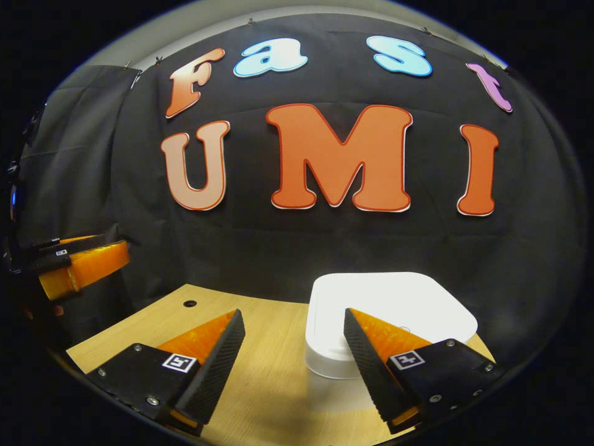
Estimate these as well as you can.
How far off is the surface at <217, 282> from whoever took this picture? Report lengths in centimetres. Close to 67.8 centimetres.
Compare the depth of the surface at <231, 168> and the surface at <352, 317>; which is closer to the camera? The surface at <352, 317> is closer to the camera.
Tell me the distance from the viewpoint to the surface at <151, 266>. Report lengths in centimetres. The camera is 61.5 centimetres from the surface at <151, 266>.
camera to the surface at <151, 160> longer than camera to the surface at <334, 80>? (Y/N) Y
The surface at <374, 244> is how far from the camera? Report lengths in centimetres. The depth is 48.3 centimetres.
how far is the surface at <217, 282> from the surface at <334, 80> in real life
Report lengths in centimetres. Around 82.8 centimetres, point to point.
